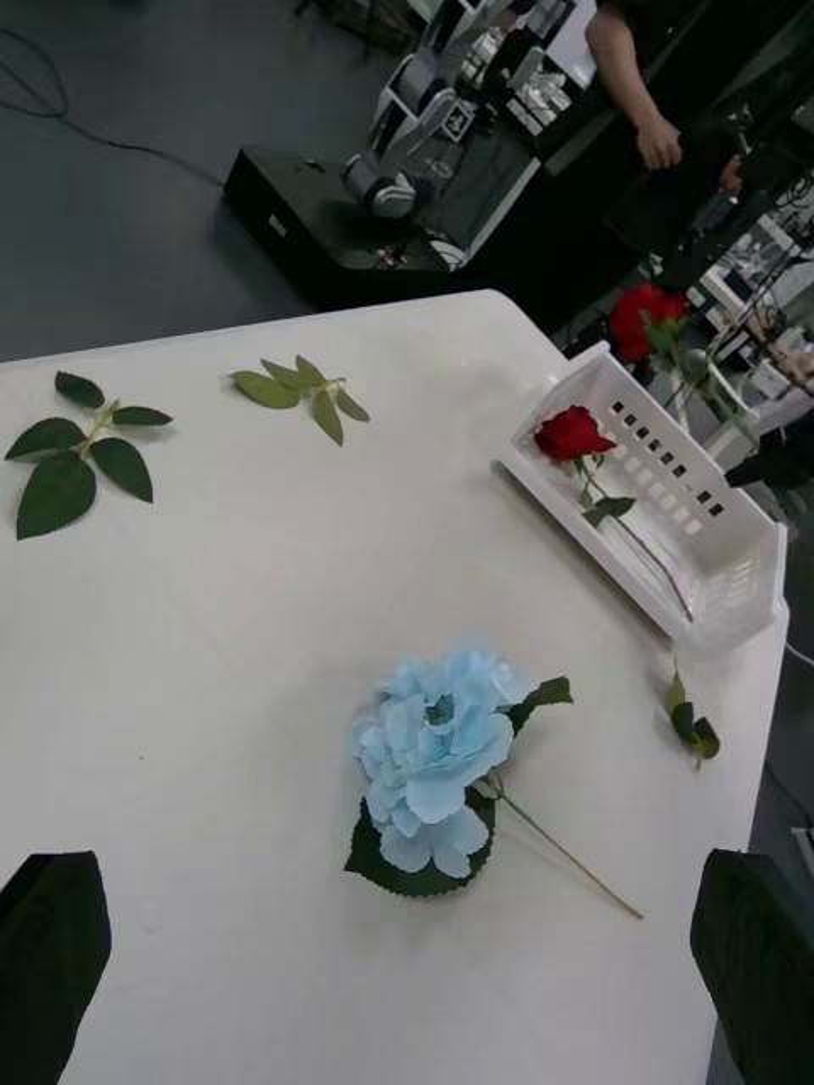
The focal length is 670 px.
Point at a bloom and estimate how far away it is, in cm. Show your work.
Position in the image: (424, 743)
Endpoints: (397, 865), (457, 653)
Size in the image = sqrt((457 - 397)^2 + (865 - 653)^2) = 220 px
Actual size: about 14.3 cm
Distance from the camera = focal length * actual size / size in the image = 670 * 14.3 / 220 = 43.5 cm
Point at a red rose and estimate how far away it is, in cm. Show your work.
Position in the image: (575, 431)
Endpoints: (544, 454), (596, 425)
Size in the image = sqrt((596 - 544)^2 + (454 - 425)^2) = 60 px
Actual size: about 7.4 cm
Distance from the camera = focal length * actual size / size in the image = 670 * 7.4 / 60 = 82.6 cm
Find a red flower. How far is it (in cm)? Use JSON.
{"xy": [626, 322], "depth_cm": 117.5}
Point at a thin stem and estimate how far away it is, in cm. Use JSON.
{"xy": [499, 785], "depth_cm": 51.6}
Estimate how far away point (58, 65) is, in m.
2.217
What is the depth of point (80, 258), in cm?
175.4
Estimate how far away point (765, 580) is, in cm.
79.5
